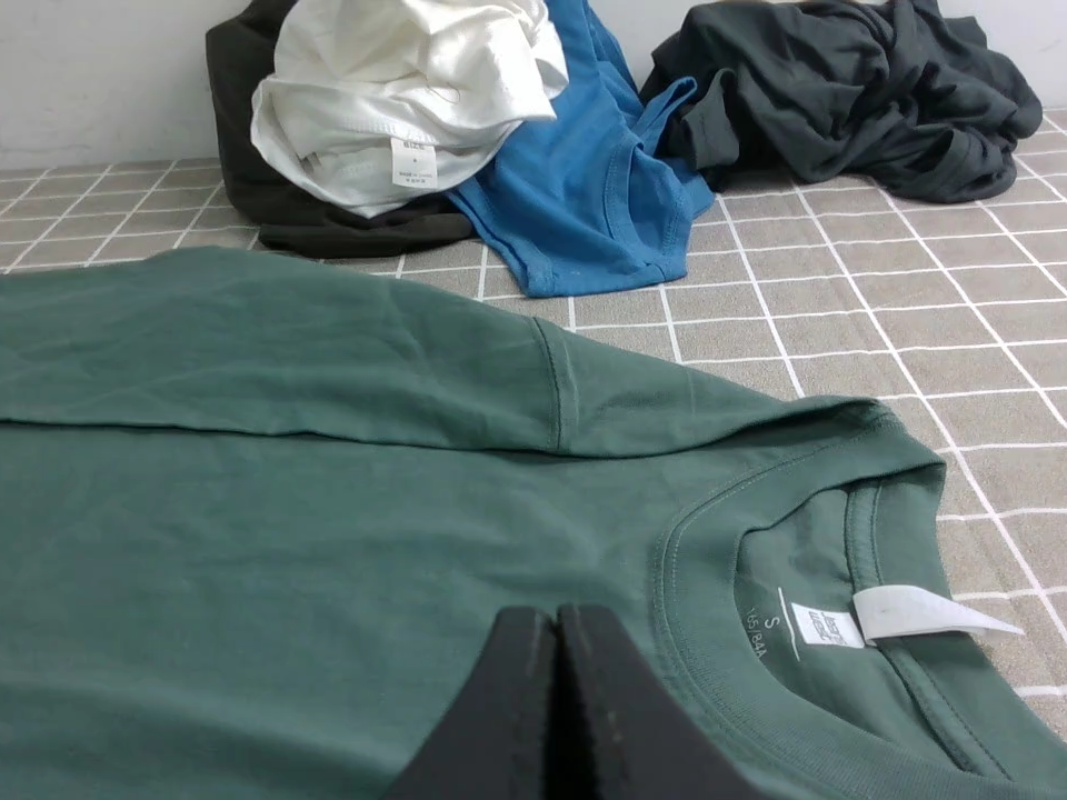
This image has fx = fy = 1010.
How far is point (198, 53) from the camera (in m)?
0.734
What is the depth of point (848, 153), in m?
0.634
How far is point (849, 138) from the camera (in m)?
0.636
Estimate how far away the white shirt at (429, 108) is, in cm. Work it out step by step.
Actual span ~ 17.7 cm
Endpoints: (253, 108), (551, 108)
Span in pixels = 551 - 253 = 298 px
Depth = focal length * actual span / span in pixels = 1010 * 17.7 / 298 = 60.0 cm
